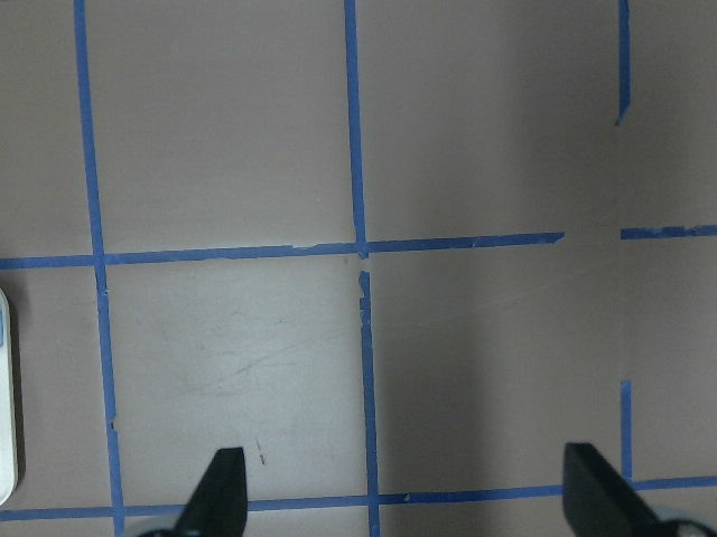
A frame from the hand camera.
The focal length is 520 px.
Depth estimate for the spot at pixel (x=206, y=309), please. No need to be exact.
around 0.47 meters

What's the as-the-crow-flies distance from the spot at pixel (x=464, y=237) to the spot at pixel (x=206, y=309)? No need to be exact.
around 0.24 meters

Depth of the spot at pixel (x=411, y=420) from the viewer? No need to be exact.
around 0.48 meters

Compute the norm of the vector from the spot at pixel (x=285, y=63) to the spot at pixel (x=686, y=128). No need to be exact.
around 0.37 meters

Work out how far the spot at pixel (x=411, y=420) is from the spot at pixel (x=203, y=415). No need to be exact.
around 0.19 meters

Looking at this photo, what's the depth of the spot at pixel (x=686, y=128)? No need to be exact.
around 0.47 meters

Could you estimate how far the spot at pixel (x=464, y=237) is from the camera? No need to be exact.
around 0.47 meters

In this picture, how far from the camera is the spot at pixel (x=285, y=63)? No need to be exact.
around 0.46 meters

